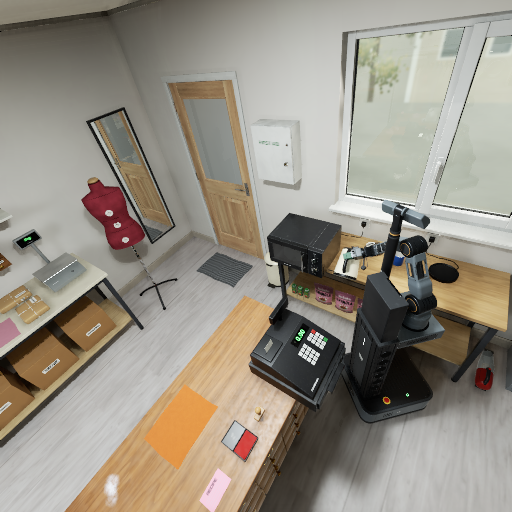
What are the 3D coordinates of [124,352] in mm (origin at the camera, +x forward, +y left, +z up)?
(2784, 1349, -990)

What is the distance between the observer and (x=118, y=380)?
2.566 metres

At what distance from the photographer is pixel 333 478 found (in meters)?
1.812

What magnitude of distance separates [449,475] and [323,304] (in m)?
1.410

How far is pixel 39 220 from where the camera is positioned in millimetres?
2464

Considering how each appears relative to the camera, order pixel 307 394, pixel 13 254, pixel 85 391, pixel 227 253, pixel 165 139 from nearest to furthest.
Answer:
1. pixel 307 394
2. pixel 13 254
3. pixel 85 391
4. pixel 165 139
5. pixel 227 253

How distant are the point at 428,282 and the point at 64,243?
307.6 centimetres

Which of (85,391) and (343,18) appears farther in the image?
(85,391)

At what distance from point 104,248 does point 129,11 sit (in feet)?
7.247

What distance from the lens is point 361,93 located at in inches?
128.06

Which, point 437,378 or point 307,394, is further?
point 437,378

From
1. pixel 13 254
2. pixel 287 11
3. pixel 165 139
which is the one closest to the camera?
pixel 287 11

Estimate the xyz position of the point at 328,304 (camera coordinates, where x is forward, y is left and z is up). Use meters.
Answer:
(2.596, -0.693, -0.464)

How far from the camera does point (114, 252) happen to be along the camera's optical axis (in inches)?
123.99

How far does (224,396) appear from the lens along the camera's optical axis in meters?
1.433

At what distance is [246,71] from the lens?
2045 mm

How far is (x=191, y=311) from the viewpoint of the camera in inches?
119.96

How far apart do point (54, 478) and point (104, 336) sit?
1.101 metres

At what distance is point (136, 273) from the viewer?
347.9 centimetres

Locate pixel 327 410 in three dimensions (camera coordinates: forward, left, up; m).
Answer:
(2.114, -0.557, -1.203)

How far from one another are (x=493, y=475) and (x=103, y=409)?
9.560ft

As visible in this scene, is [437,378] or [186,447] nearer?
[186,447]

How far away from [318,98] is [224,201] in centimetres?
160.6
